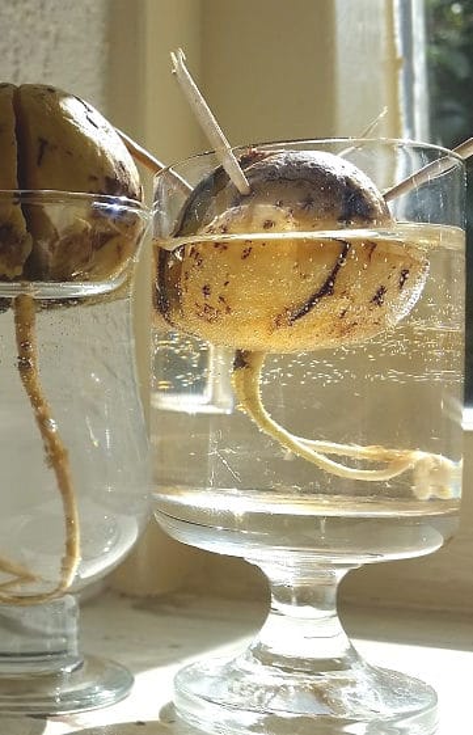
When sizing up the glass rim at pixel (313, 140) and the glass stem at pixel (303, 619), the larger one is the glass rim.
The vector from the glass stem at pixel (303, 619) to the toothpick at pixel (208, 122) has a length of 10.7 cm.
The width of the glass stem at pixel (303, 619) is 1.5 cm.
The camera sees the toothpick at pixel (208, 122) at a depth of 33.5 cm.
